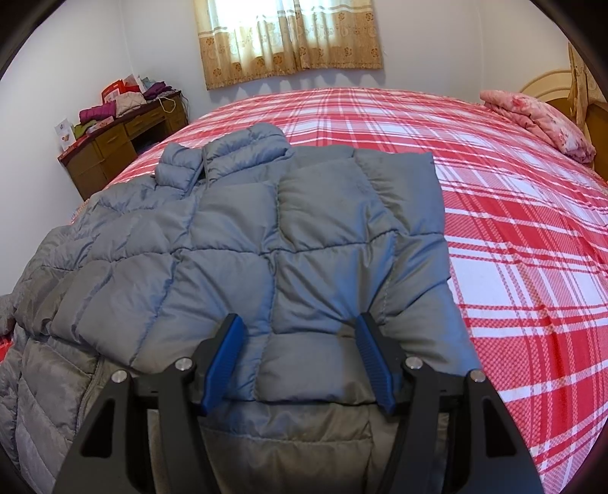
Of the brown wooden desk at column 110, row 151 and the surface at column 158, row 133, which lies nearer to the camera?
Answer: brown wooden desk at column 110, row 151
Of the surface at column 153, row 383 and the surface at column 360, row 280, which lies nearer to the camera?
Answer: surface at column 153, row 383
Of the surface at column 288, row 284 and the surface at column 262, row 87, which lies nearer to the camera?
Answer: surface at column 288, row 284
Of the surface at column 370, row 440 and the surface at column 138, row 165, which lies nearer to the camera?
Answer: surface at column 370, row 440
